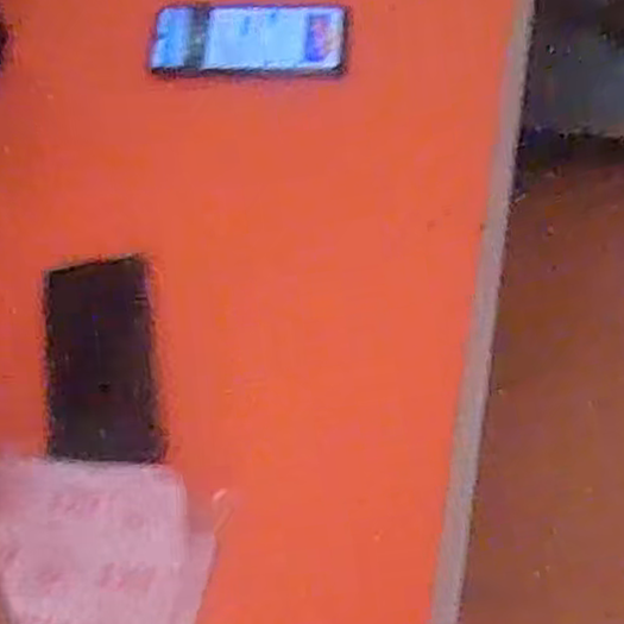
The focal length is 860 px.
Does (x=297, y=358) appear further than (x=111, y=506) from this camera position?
Yes

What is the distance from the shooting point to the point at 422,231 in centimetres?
64.9

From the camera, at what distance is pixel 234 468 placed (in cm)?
57.7

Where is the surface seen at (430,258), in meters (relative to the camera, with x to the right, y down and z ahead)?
(0.088, -0.039, 0.636)

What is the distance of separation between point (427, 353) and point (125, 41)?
399 millimetres

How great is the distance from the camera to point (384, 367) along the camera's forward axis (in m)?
0.61

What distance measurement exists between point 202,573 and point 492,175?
0.37 m

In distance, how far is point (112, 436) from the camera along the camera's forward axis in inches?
22.60

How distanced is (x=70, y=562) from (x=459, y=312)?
12.35 inches

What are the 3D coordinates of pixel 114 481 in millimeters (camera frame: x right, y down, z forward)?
(-130, 112, 560)

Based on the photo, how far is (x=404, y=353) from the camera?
2.019 ft

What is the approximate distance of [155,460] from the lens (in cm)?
56.5

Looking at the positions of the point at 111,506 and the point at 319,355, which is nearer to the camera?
the point at 111,506

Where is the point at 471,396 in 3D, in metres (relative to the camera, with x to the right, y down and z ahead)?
(0.108, 0.058, 0.582)

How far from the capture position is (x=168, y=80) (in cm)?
74.7

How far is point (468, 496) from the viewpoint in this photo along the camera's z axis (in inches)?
21.79

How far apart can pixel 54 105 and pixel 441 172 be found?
1.069 feet

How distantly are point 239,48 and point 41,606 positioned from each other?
1.580 ft

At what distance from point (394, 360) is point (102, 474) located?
217mm

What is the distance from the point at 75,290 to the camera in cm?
62.3
